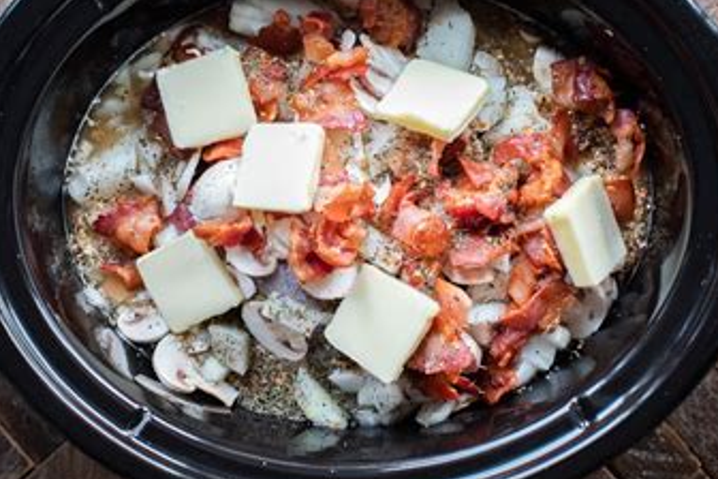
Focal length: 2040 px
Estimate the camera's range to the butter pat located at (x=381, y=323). 840 mm
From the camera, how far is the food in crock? 844 mm
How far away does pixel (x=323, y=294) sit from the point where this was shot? 850 mm
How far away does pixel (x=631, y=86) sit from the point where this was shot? 866 mm
